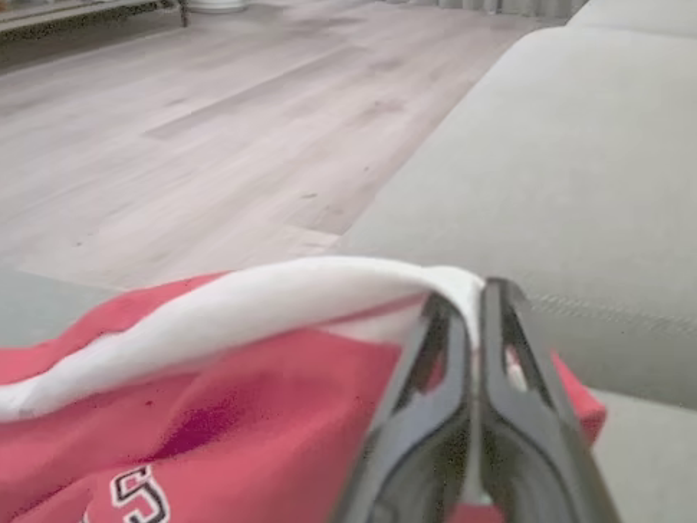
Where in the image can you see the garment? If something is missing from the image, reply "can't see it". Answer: (150, 476)
